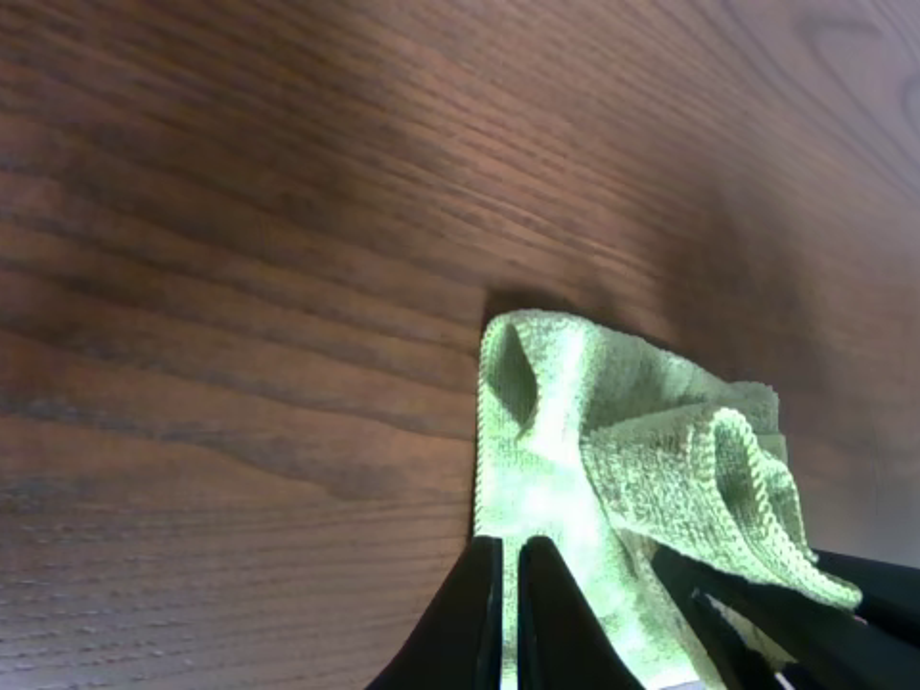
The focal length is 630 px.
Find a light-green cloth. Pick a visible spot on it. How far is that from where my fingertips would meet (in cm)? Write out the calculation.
Where the fingertips would meet: pixel (500, 566), depth ≈ 9.5 cm
Light-green cloth: pixel (631, 453), depth ≈ 18.0 cm
Ahead = object depth − fingertip depth = 18.0 − 9.5 = 8.5 cm
Right of the fingertips ≈ 3.7 cm
Down from the fingertips ≈ -0.3 cm
Distance = √(ahead² + right² + down²) = √(8.5² + 3.7² + (-0.3)²) = 9.3 cm
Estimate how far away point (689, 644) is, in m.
0.194
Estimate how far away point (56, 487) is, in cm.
13.2
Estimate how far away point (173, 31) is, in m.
0.145
